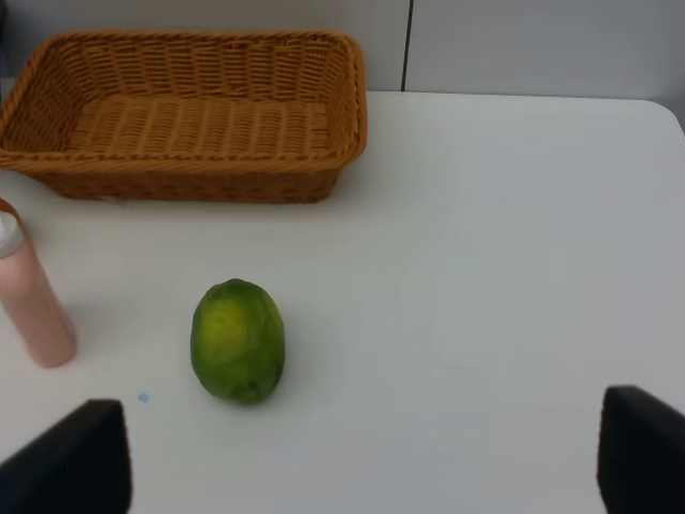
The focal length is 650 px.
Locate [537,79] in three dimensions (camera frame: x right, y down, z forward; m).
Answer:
(0.192, -0.176, 0.652)

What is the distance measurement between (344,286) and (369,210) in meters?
0.087

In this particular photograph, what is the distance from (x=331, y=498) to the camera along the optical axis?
382mm

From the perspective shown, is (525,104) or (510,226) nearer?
(510,226)

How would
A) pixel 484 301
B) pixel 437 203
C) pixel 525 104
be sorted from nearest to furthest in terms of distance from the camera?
pixel 484 301
pixel 437 203
pixel 525 104

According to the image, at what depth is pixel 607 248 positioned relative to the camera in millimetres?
523

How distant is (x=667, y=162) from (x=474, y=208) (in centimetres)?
19.2

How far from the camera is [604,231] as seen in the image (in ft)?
1.760

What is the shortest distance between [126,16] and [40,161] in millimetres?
211

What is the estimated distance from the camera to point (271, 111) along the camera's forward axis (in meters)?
0.639

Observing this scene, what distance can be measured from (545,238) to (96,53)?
1.456 feet

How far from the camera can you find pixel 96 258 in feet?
1.674

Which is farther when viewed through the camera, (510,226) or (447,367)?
(510,226)

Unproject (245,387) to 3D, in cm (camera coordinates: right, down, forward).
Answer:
(-5.8, 7.8, 39.1)

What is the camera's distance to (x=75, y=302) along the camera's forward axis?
1.575 feet

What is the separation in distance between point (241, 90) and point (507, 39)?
0.259 metres

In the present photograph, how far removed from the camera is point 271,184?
52.4 centimetres

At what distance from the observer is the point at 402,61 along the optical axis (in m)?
0.646

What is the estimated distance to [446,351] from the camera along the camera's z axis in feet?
1.487

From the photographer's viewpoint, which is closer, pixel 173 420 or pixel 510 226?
pixel 173 420

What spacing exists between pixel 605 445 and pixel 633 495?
0.011 metres

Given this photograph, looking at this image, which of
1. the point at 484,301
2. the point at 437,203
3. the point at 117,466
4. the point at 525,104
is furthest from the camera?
the point at 525,104

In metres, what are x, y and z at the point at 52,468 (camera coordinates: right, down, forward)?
(-0.041, 0.030, 0.093)
